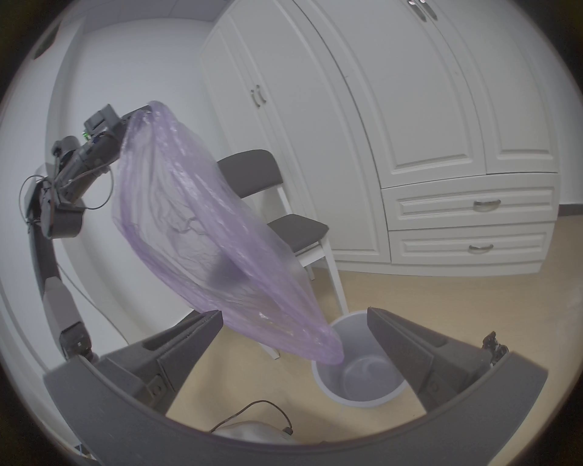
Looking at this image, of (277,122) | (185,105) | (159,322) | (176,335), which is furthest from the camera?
(185,105)

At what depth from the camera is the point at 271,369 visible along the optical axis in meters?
0.49

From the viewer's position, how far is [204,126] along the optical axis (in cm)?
98.0

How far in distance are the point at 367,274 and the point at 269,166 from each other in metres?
0.74

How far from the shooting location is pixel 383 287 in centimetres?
66.4

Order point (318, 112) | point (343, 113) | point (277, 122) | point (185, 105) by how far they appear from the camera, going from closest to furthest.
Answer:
point (343, 113), point (318, 112), point (277, 122), point (185, 105)

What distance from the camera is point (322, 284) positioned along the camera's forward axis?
86.2 centimetres

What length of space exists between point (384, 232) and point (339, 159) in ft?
1.19

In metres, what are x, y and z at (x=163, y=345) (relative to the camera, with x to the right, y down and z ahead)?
(-0.052, 0.045, 0.044)

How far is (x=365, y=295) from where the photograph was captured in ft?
2.19

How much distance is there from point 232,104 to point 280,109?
0.38 meters

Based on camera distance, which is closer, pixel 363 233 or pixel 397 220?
pixel 397 220

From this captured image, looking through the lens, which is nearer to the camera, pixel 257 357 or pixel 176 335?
pixel 176 335

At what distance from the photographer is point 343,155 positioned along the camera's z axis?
570mm

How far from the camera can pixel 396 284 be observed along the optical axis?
64.4 centimetres

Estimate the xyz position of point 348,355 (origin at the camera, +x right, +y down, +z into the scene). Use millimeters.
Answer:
(179, 384, 404)

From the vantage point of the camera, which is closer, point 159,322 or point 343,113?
point 343,113

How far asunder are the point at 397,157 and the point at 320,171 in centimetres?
32.0

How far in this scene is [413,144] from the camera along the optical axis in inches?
15.77

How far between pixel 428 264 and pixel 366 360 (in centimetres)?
48.0

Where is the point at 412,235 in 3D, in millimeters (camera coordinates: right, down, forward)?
(495, 8, 550)

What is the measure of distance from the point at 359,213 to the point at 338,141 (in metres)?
0.32

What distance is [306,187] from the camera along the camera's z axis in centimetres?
75.3
